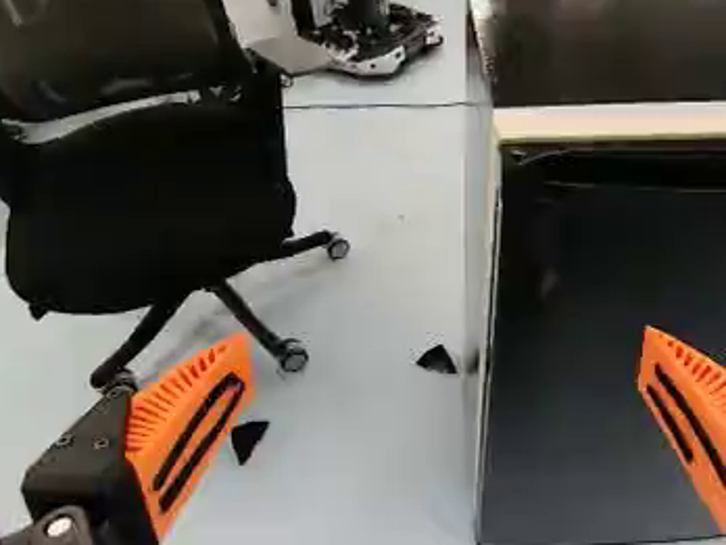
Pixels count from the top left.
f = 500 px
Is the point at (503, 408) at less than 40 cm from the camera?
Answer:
No.
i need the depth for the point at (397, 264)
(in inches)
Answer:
Approx. 55.1 in.
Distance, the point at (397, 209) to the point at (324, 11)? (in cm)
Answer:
Approx. 173.5 cm.
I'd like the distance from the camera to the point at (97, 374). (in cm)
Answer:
Approx. 117.5 cm.
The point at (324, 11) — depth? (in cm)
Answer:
Approx. 273.4 cm.
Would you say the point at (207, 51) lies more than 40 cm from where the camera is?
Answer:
Yes.
